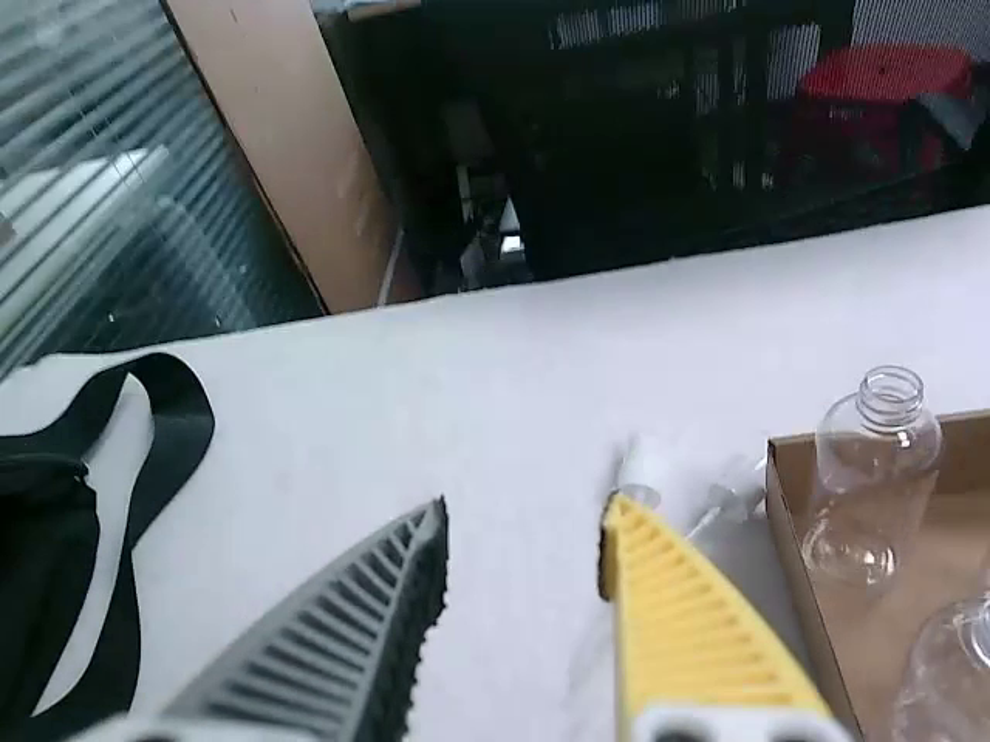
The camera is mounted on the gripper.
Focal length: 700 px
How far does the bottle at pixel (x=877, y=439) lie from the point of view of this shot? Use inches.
It's 9.3 in away.
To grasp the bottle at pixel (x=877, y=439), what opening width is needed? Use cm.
Probably around 4.1 cm.
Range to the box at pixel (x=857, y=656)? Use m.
The camera is 0.263 m from the box at pixel (x=857, y=656).
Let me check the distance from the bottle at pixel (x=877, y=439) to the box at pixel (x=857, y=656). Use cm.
It comes to 8.9 cm.
